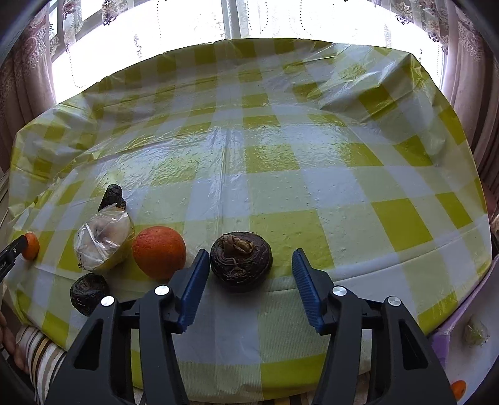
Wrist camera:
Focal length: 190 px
- The wrinkled dark fruit near <239, 256>: how wide? Roughly is fine.
- 38 mm
- How far do you reckon the wrinkled dark fruit near <239, 256> is from the orange near <158, 249>? Roughly is fine.
- 51 mm
- Guess how far the wrinkled dark fruit near <239, 256> is from the lens. Roughly is fine.
- 109 mm
